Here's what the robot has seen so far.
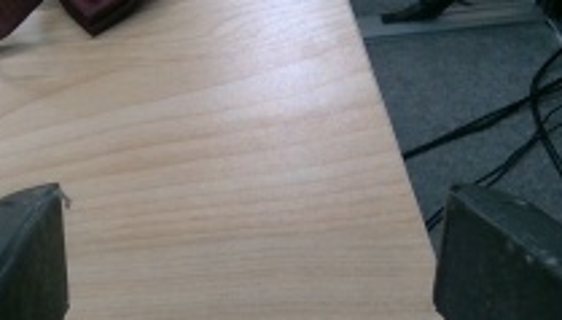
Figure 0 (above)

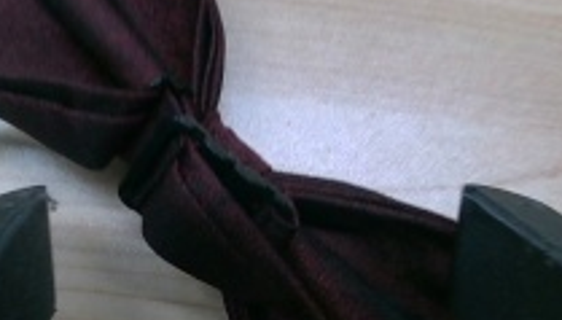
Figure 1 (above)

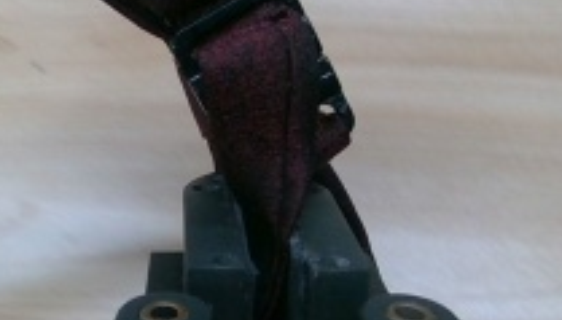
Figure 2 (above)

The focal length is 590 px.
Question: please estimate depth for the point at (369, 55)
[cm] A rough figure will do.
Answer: 19 cm

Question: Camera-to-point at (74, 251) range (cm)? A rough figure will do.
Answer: 17 cm

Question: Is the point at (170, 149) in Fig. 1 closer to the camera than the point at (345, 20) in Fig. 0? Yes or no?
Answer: Yes

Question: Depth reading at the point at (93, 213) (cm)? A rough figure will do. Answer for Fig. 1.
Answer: 12 cm

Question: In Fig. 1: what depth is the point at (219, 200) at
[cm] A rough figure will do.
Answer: 7 cm

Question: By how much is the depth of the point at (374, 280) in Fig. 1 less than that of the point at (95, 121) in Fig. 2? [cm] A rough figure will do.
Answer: 9 cm

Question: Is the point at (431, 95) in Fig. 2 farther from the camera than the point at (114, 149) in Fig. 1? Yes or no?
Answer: Yes

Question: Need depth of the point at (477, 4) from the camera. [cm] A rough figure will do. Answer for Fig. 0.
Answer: 140 cm

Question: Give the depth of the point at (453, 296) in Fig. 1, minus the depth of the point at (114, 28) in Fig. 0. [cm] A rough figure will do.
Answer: -14 cm

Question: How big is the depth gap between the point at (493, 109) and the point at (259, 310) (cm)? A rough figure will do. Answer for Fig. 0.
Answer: 103 cm

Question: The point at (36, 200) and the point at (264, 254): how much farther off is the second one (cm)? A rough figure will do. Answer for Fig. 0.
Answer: 6 cm

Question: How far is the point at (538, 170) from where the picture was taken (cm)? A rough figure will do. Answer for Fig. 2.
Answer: 18 cm

